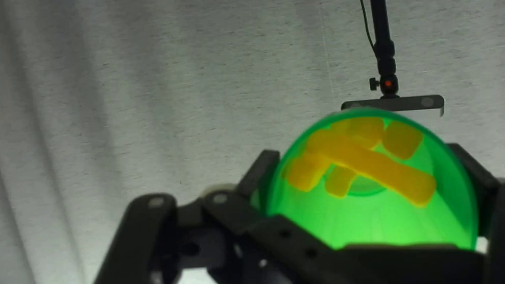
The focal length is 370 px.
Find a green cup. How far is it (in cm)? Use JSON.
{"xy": [362, 223], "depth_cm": 18.0}
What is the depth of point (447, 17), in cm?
102.6
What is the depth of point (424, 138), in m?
0.159
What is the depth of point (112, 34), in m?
1.332
